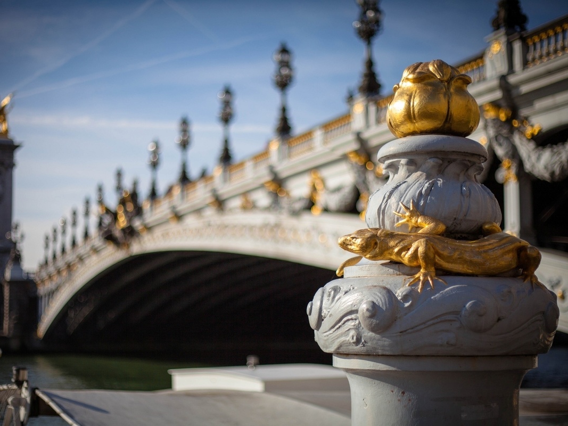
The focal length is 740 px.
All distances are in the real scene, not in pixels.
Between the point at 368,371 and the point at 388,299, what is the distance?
1.16 ft

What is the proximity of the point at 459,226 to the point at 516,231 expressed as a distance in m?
10.0

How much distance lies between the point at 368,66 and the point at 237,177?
25.2 ft

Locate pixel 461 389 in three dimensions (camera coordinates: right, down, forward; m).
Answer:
(0.73, 0.73, 3.10)

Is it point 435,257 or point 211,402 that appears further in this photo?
point 211,402

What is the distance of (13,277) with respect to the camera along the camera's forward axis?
49.3m

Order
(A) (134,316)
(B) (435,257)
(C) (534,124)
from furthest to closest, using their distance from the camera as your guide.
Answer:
(A) (134,316)
(C) (534,124)
(B) (435,257)

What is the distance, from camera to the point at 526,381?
24513 millimetres

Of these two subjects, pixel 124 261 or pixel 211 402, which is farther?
pixel 124 261

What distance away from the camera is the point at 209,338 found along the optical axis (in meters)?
43.6

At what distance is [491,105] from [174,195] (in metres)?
18.4

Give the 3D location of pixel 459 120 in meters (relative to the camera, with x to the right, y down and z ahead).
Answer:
(0.83, -0.44, 3.55)

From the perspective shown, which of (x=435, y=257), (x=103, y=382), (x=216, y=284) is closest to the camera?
(x=435, y=257)

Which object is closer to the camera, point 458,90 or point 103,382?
point 458,90

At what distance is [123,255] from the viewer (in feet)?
113

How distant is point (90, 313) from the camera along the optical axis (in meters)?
43.3

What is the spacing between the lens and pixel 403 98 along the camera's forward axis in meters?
3.57

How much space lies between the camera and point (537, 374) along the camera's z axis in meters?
27.1

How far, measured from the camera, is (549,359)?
112 feet

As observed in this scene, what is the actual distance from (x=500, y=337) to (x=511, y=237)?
21.4 inches

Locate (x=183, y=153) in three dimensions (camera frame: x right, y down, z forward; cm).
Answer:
(-438, -260, 3235)

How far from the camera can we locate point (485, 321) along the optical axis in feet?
9.79

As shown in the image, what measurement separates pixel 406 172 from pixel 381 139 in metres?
12.7
